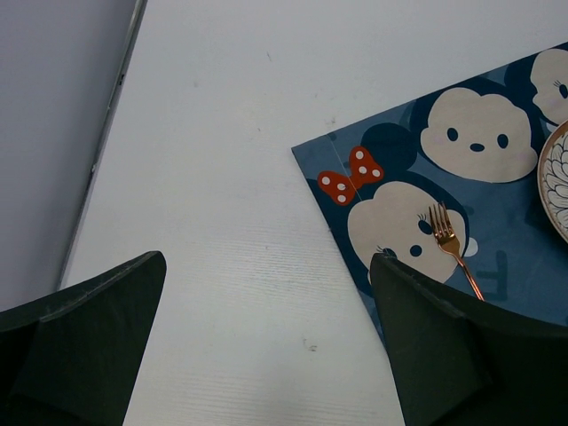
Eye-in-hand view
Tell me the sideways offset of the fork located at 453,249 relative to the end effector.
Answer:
right: 0.20 m
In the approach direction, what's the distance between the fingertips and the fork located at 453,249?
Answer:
0.14 m
